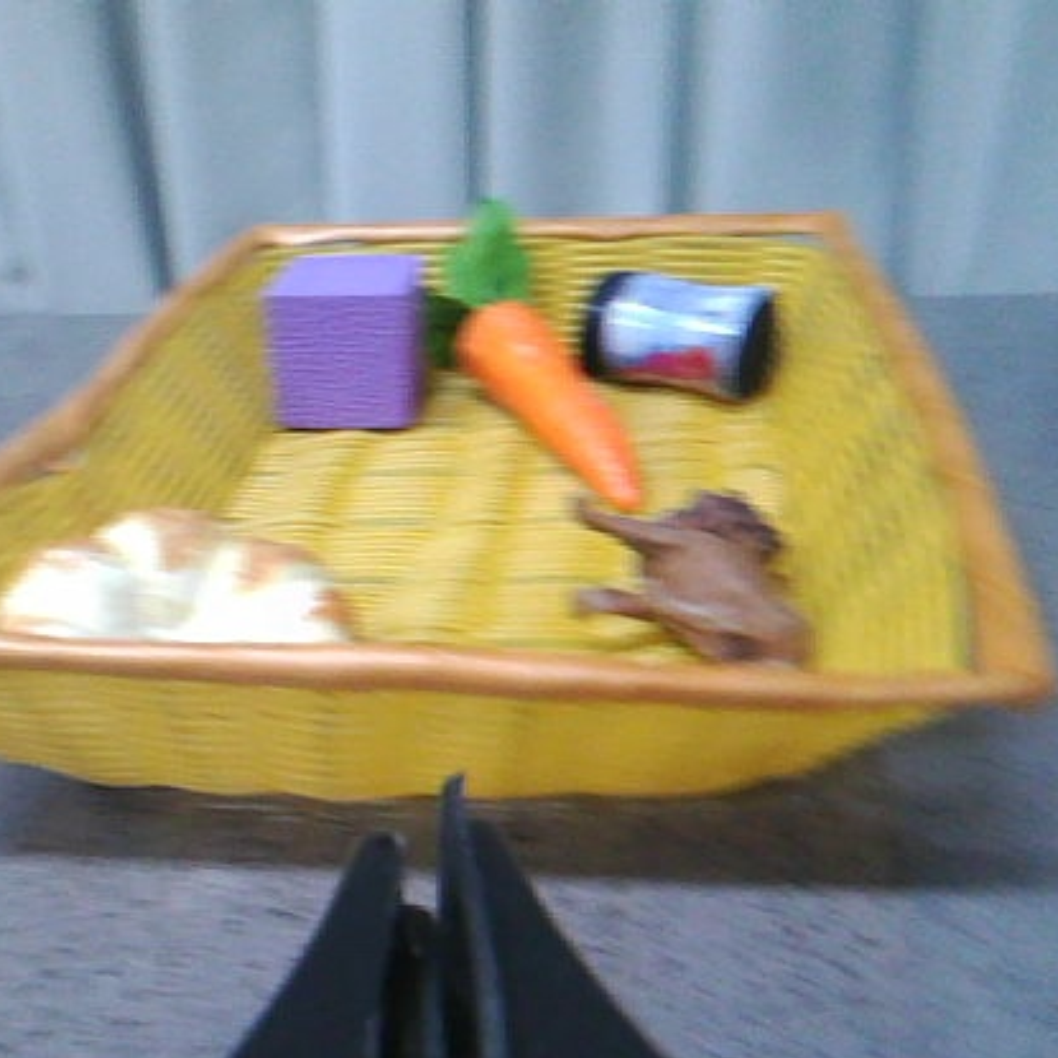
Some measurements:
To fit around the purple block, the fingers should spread 6.5 centimeters.
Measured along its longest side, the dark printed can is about 8.2 centimeters.
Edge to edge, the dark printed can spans 4.4 centimeters.
